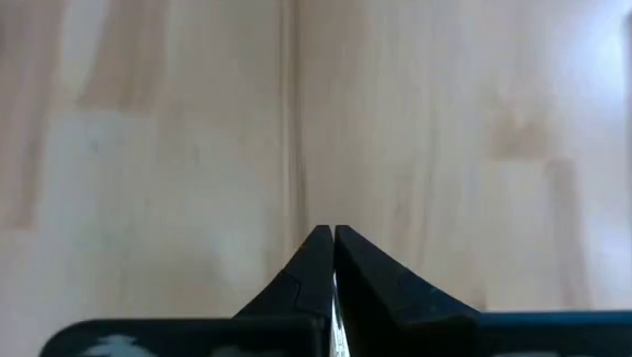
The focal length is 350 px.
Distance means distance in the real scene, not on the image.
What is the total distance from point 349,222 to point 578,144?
0.350 feet

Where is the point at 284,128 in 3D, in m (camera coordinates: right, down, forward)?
(-0.013, -0.021, 0.146)

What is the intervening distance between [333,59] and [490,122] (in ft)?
0.239

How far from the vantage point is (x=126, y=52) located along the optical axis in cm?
14.6

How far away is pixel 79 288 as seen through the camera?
0.420ft

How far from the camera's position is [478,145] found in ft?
0.499

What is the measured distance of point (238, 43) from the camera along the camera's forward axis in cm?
15.1

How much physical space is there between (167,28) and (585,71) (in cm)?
18.6

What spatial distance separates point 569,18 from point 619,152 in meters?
0.065

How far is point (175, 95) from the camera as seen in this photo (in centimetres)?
14.4

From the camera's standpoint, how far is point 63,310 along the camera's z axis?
0.414 feet

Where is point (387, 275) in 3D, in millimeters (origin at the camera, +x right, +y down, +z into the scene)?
(14, 20, 73)

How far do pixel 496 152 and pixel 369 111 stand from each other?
0.056m

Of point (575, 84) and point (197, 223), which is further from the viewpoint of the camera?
point (575, 84)

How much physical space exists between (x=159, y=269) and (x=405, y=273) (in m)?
0.098

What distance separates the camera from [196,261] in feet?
0.439

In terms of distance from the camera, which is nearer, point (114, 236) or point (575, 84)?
point (114, 236)

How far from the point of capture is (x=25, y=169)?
13.4cm

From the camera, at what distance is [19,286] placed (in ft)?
0.414

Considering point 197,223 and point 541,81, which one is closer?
point 197,223

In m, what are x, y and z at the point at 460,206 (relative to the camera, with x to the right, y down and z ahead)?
(0.059, 0.012, 0.147)
